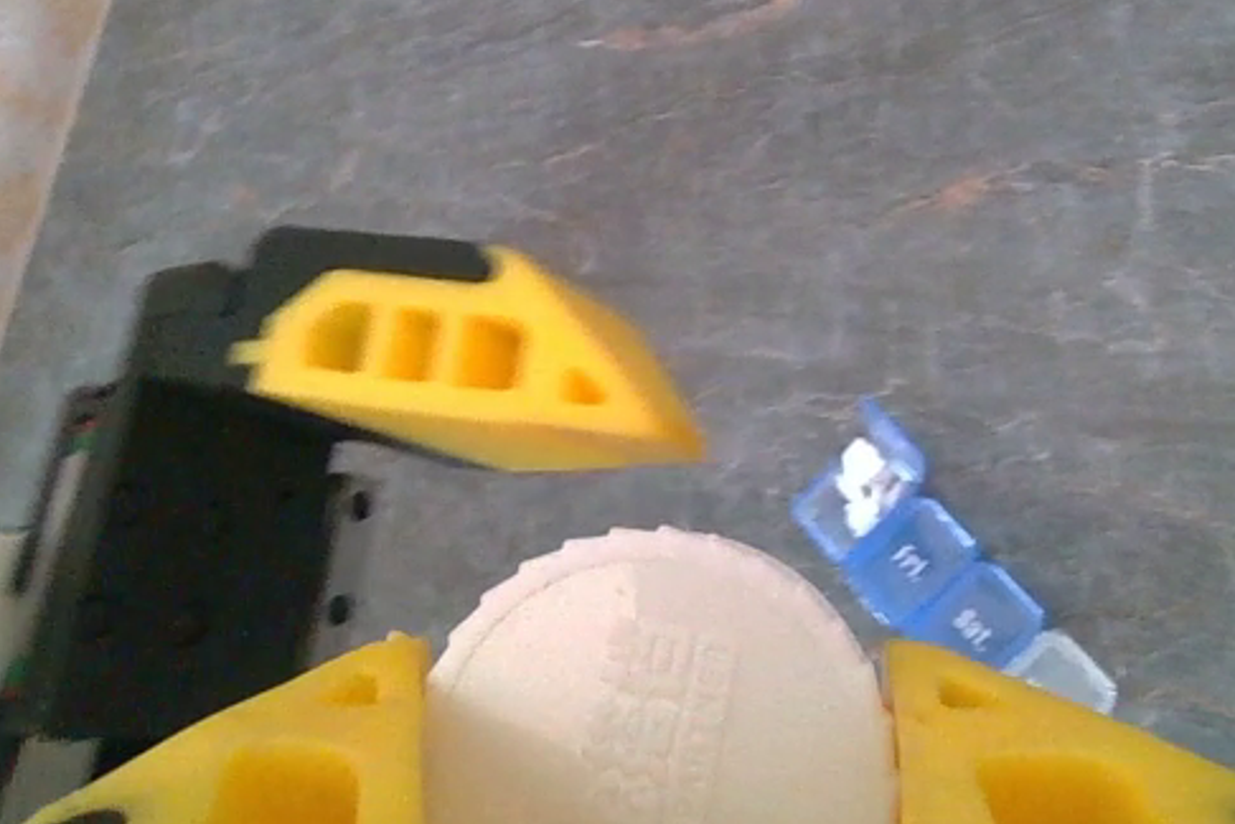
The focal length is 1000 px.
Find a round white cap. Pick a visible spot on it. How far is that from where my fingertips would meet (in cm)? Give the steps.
Where the fingertips would meet: at (680, 701), depth ≈ 9.3 cm
Round white cap: at (661, 769), depth ≈ 7.4 cm
Ahead = object depth - fingertip depth = 7.4 - 9.3 = -1.9 cm
Right of the fingertips ≈ -0.1 cm
Down from the fingertips ≈ -0.2 cm
Distance = sqrt(ahead^2 + right^2 + down^2) = sqrt((-1.9)^2 + (-0.1)^2 + (-0.2)^2) = 1.9 cm
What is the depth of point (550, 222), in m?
0.439
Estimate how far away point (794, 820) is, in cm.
6.3
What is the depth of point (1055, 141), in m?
0.348
